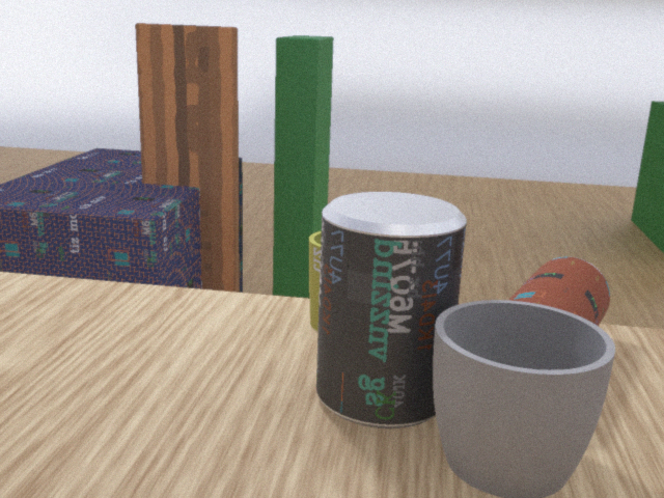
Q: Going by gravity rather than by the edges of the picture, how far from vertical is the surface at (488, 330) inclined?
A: Approx. 2 degrees.
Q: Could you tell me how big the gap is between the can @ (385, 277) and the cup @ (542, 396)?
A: Approx. 0.5 centimeters.
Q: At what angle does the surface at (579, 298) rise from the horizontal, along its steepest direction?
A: Approx. 39 degrees.
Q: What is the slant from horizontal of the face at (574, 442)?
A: Approx. 82 degrees.
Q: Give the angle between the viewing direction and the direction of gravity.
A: Approx. 72 degrees.
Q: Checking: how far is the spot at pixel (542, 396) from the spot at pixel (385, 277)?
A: Approx. 9.1 centimeters.
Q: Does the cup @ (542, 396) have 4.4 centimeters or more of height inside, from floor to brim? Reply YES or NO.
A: YES.
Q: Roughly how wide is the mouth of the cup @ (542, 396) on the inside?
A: Approx. 7.2 centimeters.
